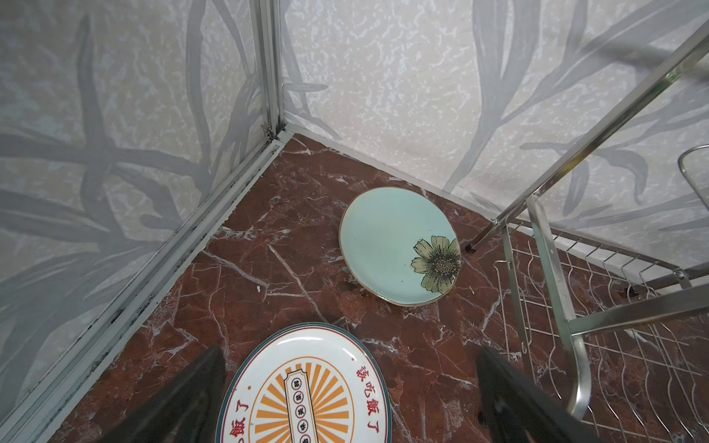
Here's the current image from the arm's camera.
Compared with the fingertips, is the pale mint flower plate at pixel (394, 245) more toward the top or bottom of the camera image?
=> Top
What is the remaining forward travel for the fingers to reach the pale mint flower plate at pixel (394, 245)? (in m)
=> 0.283 metres
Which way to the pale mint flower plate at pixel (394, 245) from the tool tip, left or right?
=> Right
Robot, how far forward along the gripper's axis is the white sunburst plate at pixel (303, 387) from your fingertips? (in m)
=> 0.115 metres
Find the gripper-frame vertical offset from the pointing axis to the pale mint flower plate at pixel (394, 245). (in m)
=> 0.128 metres down
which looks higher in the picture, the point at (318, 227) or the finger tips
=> The point at (318, 227)
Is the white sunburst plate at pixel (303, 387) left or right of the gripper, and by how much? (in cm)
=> 5.6 centimetres left
